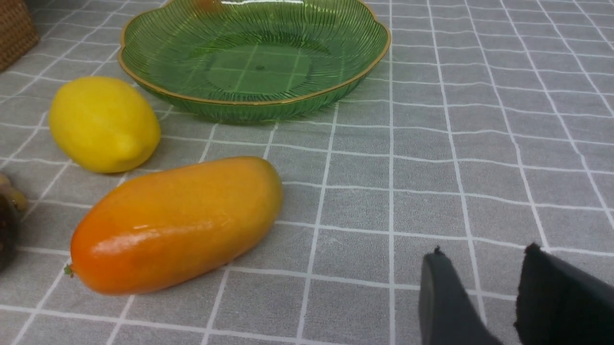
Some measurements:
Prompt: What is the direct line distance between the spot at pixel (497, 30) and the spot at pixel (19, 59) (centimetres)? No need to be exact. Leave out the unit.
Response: 51

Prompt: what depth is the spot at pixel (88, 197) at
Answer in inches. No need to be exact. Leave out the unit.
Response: 12

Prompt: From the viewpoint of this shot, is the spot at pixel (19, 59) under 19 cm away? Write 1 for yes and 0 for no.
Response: 0

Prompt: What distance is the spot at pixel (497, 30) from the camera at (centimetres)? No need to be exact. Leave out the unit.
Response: 50

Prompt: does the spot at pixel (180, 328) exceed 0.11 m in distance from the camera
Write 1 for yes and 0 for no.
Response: 1

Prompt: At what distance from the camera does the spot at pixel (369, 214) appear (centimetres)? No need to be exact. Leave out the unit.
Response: 29

